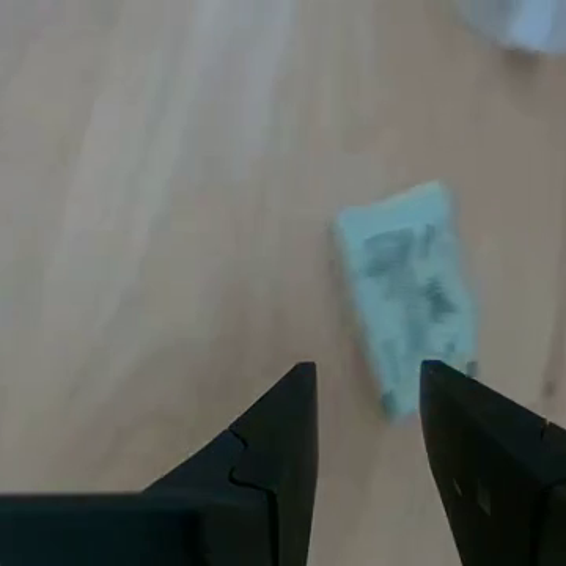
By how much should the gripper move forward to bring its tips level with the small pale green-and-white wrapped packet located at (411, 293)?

0.040 m.

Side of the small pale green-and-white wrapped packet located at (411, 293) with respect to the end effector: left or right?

Right.

